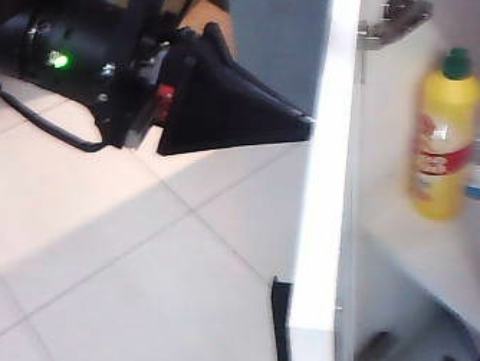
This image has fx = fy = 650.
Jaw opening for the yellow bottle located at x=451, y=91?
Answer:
5.9 centimeters
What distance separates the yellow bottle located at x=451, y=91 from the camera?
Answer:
67.9 centimeters
